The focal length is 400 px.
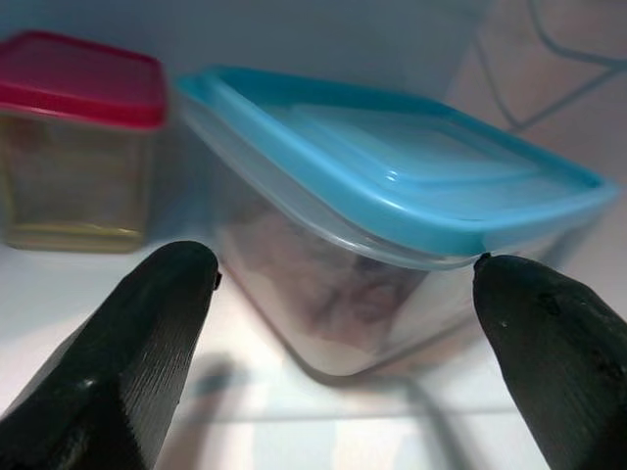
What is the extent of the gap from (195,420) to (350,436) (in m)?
0.050

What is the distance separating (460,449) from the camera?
139mm

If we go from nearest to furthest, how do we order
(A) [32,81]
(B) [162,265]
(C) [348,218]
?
1. (B) [162,265]
2. (C) [348,218]
3. (A) [32,81]

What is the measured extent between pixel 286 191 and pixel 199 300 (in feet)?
0.137

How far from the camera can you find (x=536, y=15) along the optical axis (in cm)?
21.5

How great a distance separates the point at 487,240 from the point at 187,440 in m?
0.101

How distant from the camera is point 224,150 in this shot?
137mm

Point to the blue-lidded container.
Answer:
[392, 187]

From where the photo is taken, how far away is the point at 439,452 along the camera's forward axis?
0.136 meters

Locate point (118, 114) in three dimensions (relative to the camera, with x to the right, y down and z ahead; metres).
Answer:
(-0.068, -0.039, 0.135)

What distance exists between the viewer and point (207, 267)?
0.089 meters

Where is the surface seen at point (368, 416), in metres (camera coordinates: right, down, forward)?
(0.019, 0.066, 0.139)

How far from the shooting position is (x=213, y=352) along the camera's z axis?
142mm

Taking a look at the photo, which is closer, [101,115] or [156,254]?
[156,254]

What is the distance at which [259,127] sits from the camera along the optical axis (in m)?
0.118

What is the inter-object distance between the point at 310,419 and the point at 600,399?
92 mm

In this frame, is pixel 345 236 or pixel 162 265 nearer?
pixel 162 265

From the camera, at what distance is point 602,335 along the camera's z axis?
62 mm
